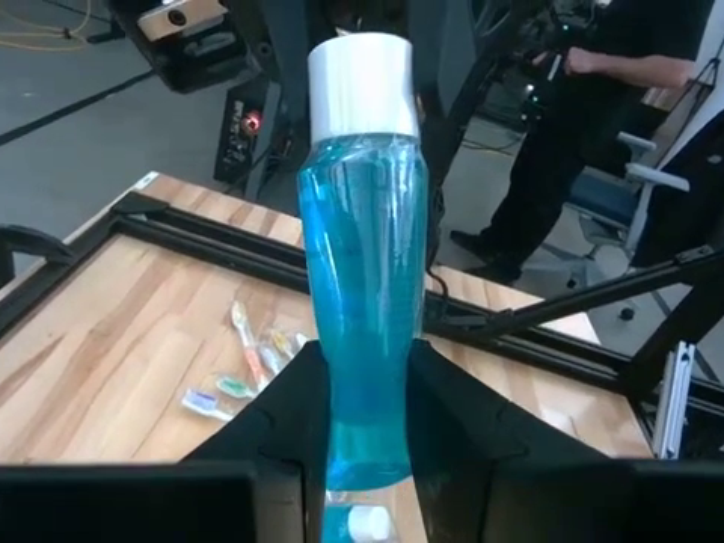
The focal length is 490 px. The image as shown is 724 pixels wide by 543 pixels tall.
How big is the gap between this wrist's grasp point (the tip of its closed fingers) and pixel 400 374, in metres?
0.015

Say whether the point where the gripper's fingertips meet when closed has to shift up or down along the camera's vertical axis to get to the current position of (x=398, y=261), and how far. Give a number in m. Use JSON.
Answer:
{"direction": "up", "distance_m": 0.022}

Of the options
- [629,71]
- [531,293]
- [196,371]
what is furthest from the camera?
[531,293]

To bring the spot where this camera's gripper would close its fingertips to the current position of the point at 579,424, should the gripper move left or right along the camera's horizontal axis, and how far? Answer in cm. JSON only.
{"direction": "right", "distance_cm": 25.9}

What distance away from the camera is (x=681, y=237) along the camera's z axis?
219.9 cm

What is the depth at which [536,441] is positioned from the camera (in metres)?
0.065

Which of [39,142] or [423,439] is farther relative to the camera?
[39,142]

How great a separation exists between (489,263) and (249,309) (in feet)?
6.845

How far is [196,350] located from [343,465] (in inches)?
17.58

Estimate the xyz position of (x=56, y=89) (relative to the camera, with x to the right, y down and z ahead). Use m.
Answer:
(-1.853, -1.104, 2.809)

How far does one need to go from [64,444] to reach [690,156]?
262.1 cm

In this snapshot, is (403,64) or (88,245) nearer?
(403,64)

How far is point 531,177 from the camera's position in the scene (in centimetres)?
220.1

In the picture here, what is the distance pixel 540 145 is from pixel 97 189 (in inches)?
77.01

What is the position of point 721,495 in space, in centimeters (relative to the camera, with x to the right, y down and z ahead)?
(2.6, 1.6, 3.8)

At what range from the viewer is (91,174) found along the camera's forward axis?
2209 mm

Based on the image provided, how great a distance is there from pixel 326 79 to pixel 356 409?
64 millimetres

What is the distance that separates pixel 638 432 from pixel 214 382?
520mm

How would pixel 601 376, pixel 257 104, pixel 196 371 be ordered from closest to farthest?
pixel 196 371 < pixel 601 376 < pixel 257 104

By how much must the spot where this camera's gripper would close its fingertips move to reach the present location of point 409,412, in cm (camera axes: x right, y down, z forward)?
(0.8, 0.8, -1.3)

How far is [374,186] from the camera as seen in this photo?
0.301 feet

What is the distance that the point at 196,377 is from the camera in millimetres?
479

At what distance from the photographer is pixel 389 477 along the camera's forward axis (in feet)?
0.321

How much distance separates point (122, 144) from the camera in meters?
2.523

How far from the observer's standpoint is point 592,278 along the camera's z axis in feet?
8.638

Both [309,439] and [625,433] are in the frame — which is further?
[625,433]

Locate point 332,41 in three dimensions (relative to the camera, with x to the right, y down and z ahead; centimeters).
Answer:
(-0.6, -4.4, 9.3)
